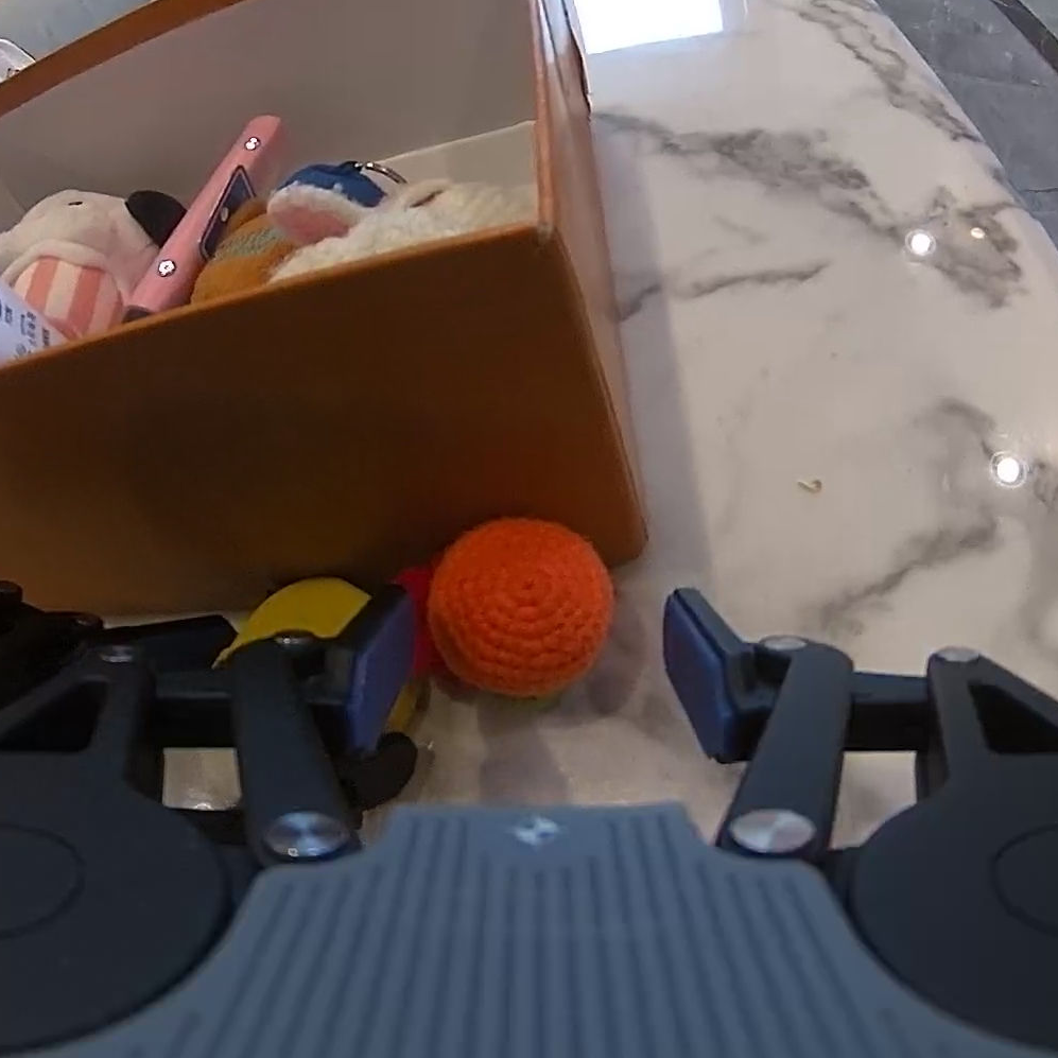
Left/right direction to push the orange crocheted ball to the pink case @ (205,211): left.
Along the image's vertical axis, the pink case @ (205,211) is displaced from the box @ (215,434) in this direction: up.
To reach the orange crocheted ball, the box @ (215,434) would have to move horizontally in the image, toward the right.
In image terms, the vertical direction the orange crocheted ball must move to reach the box @ (215,434) is up.
the depth move for the box @ (215,434) to reach the pink case @ (205,211), relative to the camera, is farther
